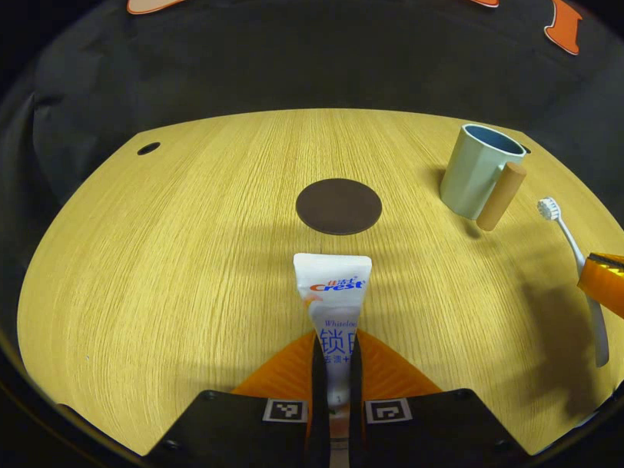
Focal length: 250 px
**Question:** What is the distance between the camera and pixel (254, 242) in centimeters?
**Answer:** 24.3

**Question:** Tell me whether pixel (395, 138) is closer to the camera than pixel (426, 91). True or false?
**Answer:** True

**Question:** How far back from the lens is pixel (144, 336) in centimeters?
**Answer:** 17.2

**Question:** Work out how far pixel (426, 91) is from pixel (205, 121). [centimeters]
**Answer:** 55.5

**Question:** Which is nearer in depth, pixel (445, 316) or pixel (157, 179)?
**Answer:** pixel (445, 316)

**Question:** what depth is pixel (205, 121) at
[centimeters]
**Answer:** 50.1

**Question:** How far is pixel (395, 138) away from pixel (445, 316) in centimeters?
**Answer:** 35.1

